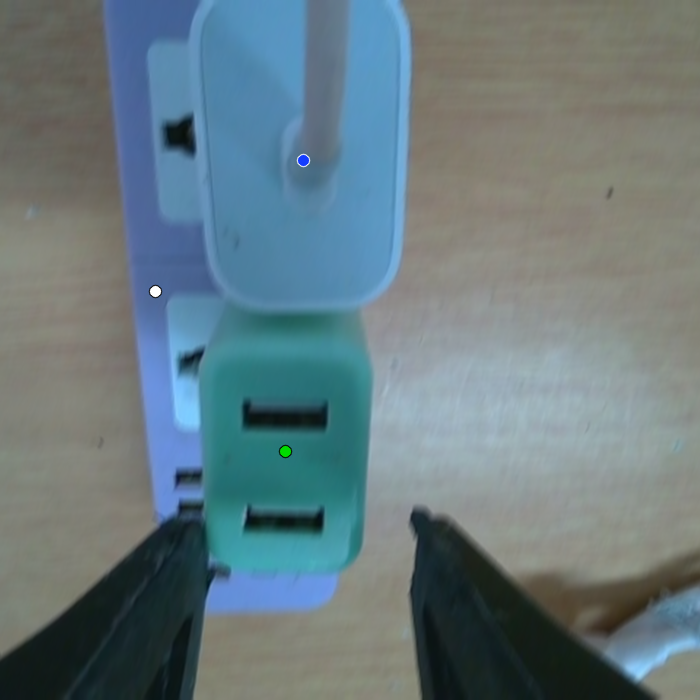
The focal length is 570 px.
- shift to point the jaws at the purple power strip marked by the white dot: Left 0.034 m, up 0.029 m
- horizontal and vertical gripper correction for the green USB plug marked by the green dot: Left 0.004 m, up 0.019 m
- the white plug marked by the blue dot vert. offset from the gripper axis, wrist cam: Up 0.061 m
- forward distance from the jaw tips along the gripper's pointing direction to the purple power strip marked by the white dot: 0.045 m
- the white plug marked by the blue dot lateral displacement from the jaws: Left 0.001 m
